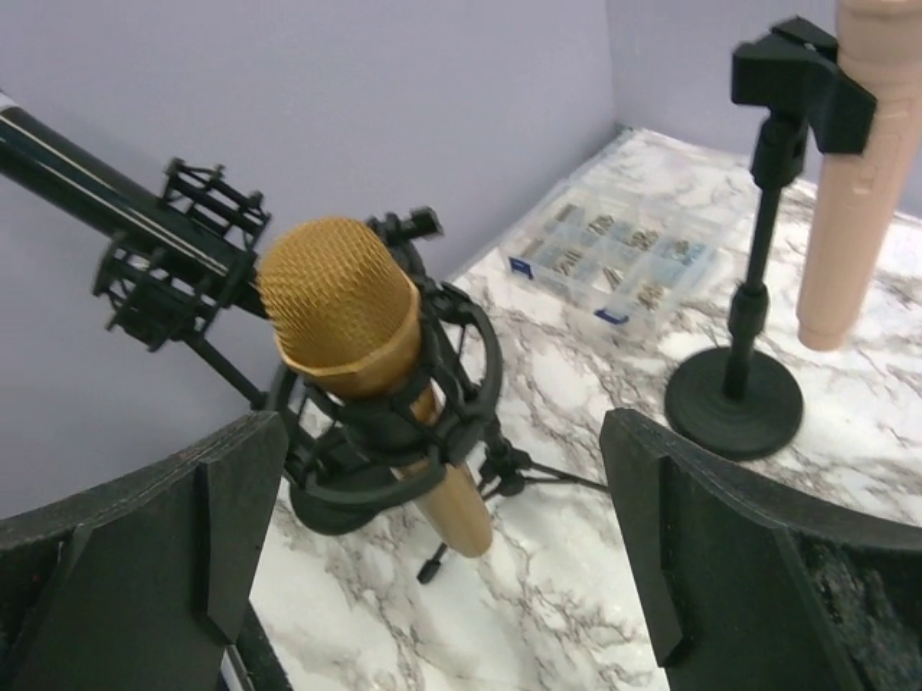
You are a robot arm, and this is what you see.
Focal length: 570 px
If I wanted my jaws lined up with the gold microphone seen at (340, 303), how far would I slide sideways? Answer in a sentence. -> I'd say 0.030 metres to the left.
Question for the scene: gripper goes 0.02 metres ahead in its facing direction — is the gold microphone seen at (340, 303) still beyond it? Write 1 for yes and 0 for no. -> 1
